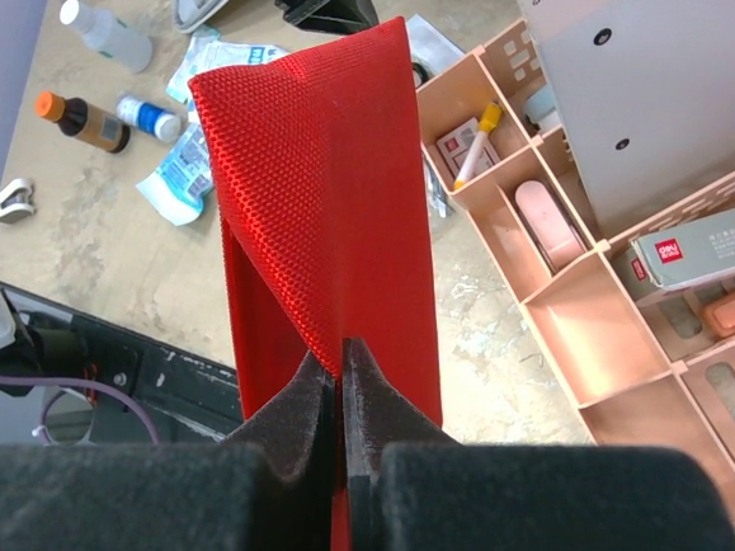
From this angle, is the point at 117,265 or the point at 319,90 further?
the point at 117,265

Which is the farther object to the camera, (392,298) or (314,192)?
(392,298)

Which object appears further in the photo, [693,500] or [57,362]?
[57,362]

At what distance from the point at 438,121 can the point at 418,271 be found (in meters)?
0.312

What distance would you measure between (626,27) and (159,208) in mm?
487

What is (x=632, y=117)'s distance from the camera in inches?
11.47

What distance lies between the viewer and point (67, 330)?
0.609 m

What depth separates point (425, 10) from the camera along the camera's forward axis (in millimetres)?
507

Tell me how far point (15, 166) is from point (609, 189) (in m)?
0.759

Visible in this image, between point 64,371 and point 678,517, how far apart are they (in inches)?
25.63

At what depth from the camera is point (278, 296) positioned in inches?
4.23

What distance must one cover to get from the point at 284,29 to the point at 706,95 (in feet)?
1.362

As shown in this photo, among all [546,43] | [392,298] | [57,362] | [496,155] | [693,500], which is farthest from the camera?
[57,362]

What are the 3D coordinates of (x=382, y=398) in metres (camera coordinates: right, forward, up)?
(0.003, 0.099, -0.022)

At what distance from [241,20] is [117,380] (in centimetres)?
41.6

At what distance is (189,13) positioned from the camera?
602 mm

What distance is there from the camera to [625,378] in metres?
0.376

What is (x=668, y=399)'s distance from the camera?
0.382 m

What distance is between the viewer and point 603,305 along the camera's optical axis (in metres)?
0.387

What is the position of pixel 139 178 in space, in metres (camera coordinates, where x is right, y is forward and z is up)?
(-0.268, 0.635, 0.113)

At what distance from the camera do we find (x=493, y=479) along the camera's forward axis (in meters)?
0.033

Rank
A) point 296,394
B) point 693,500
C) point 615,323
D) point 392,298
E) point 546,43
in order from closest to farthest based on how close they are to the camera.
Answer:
point 693,500 < point 296,394 < point 392,298 < point 546,43 < point 615,323

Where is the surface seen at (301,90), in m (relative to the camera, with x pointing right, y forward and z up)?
(-0.013, 0.111, 0.037)
